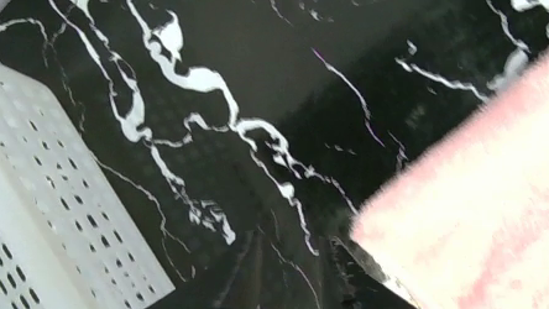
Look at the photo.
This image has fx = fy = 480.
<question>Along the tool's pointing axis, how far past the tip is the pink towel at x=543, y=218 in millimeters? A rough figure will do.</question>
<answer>36 millimeters</answer>
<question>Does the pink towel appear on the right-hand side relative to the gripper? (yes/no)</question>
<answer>Yes</answer>
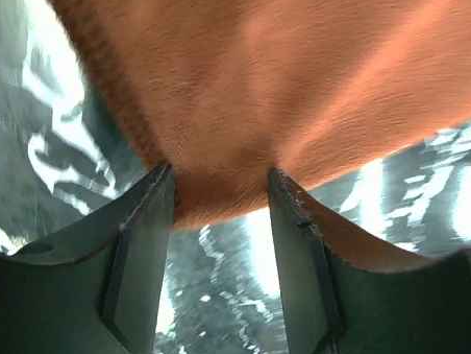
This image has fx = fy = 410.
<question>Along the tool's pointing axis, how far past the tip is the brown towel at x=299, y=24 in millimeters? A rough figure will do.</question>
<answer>31 millimeters</answer>
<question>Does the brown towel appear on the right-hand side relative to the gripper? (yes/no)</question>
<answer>Yes</answer>
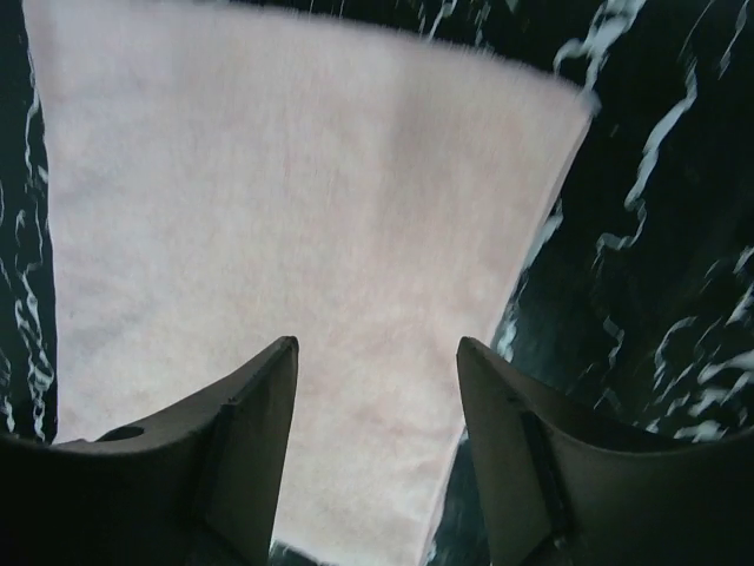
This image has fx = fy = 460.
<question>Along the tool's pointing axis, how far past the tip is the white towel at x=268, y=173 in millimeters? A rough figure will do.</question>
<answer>135 millimeters</answer>
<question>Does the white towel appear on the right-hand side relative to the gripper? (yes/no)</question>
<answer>No</answer>
